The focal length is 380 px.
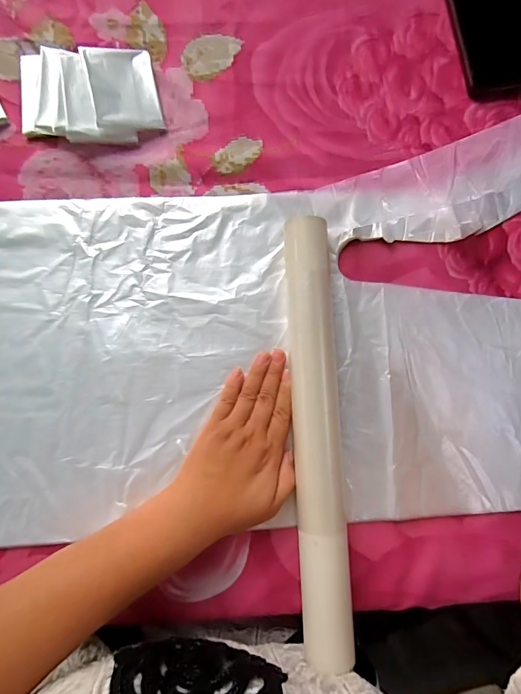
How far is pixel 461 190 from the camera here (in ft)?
0.947

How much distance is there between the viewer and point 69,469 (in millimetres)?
327

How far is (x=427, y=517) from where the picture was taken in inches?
13.09

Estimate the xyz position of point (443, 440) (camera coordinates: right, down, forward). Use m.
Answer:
(0.164, 0.085, 0.342)

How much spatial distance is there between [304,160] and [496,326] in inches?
9.57

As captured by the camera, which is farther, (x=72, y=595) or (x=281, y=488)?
(x=281, y=488)

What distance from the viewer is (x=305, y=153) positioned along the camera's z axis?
375 millimetres

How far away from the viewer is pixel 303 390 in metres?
0.320

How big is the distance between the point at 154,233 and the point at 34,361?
158 mm

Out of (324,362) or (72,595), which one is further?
(324,362)

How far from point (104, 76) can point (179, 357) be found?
0.275 meters

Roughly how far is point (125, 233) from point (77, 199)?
5.5cm

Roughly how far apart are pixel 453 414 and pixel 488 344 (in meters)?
0.074

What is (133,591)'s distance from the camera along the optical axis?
26.0 centimetres

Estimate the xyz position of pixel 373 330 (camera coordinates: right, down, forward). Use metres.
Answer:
(0.104, -0.016, 0.351)

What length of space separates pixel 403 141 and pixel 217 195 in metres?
0.194

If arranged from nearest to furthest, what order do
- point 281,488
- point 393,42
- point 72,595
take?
point 72,595 → point 281,488 → point 393,42

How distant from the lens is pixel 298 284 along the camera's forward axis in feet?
1.083

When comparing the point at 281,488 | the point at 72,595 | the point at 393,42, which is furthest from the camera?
the point at 393,42

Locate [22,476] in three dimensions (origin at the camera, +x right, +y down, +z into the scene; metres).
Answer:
(-0.202, 0.111, 0.324)

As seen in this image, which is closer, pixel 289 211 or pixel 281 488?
pixel 281 488

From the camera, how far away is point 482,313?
359 millimetres

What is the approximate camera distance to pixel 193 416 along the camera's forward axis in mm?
339
